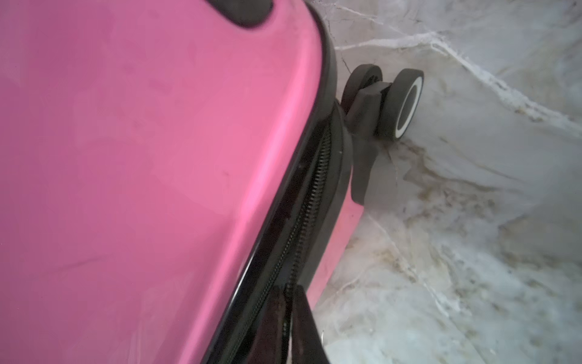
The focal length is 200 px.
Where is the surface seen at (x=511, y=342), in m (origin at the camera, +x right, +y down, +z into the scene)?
(0.143, 0.096, 0.130)

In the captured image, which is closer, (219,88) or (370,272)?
(219,88)

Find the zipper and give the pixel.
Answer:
(311, 195)

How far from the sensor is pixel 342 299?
0.609 ft

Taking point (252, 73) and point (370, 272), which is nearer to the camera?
point (252, 73)

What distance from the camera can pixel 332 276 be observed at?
0.195m

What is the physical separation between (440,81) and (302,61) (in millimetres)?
189

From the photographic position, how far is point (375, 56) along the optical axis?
0.225 m

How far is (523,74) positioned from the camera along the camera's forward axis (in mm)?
157

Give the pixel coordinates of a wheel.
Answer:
(406,104)

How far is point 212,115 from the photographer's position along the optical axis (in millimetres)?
61

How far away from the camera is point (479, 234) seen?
14.9 centimetres

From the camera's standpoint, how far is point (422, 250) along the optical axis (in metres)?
0.164

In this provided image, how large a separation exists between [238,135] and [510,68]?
227 mm

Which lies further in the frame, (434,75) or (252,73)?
(434,75)

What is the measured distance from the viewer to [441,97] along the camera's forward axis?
0.596ft

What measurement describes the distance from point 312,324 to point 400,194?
0.486ft

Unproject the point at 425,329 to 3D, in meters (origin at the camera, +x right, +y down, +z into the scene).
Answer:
(0.103, 0.104, 0.152)

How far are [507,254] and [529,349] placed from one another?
5.2 centimetres
